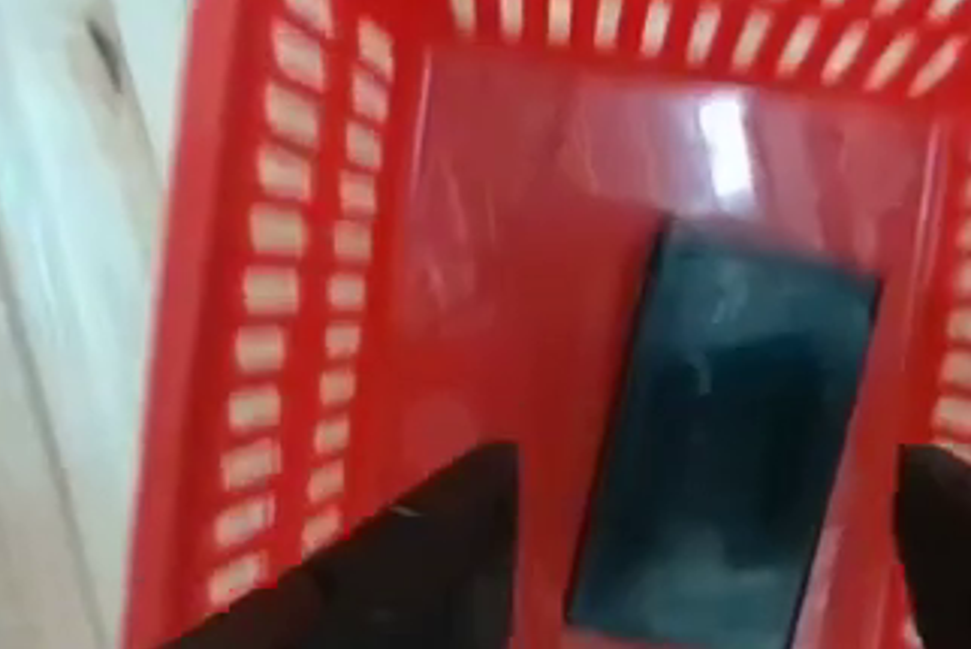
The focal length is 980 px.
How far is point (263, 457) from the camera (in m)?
0.121
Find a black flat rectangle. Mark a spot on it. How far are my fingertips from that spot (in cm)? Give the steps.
Where the fingertips would meet: pixel (710, 486), depth ~ 10.9 cm
Black flat rectangle: pixel (722, 448), depth ~ 14.5 cm
Forward = object depth - fingertip depth = 14.5 - 10.9 = 3.6 cm
Right of the fingertips ~ 0.5 cm
Down from the fingertips ~ 0.1 cm
Total distance = sqrt(forward**2 + right**2 + down**2) = sqrt(3.6**2 + 0.5**2 + 0.1**2) = 3.6 cm
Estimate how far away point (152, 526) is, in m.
0.103
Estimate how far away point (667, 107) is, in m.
0.159
